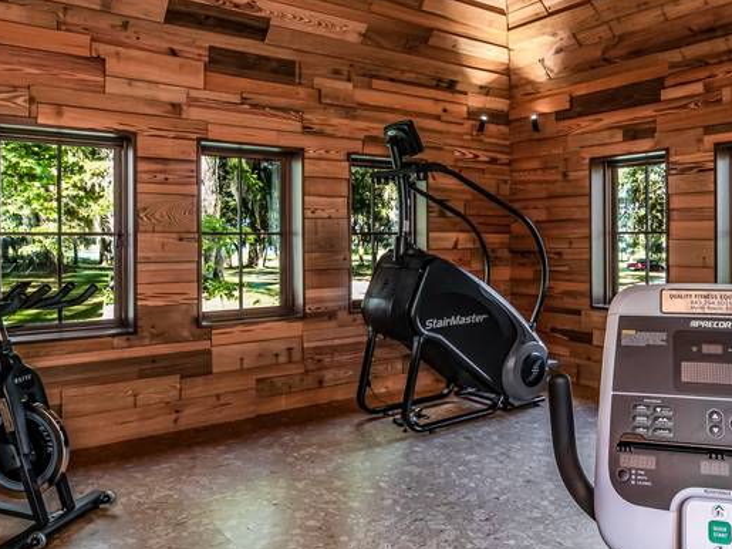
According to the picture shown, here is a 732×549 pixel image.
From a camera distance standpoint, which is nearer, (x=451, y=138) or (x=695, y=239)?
(x=695, y=239)

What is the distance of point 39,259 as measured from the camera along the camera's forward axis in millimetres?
4187

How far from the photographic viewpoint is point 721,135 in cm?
390

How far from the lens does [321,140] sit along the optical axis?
4.77 metres

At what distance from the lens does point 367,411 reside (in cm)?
449

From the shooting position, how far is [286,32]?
4.44m

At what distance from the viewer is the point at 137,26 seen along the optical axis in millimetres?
4116

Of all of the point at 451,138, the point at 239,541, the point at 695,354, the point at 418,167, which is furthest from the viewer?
the point at 451,138

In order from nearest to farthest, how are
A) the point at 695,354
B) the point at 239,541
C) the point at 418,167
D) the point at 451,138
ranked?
the point at 695,354
the point at 239,541
the point at 418,167
the point at 451,138

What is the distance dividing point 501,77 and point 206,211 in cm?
264

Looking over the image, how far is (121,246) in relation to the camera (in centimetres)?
437

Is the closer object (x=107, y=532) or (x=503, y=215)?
(x=107, y=532)

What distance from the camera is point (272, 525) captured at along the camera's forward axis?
3068 millimetres

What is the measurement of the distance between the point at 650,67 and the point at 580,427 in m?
2.57

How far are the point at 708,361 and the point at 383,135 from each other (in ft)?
13.5

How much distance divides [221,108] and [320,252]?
119cm

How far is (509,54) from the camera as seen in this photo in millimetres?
5185

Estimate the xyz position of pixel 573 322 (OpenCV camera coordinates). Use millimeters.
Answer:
(1691, 388, 5081)

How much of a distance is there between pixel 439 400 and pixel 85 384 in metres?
2.24

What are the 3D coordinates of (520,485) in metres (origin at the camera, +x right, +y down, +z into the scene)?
(0.81, 1.09, 3.32)

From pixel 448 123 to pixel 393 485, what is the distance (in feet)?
9.87

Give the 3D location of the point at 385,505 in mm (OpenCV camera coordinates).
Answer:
(116, 1094, 3189)

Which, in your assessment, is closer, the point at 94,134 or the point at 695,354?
the point at 695,354
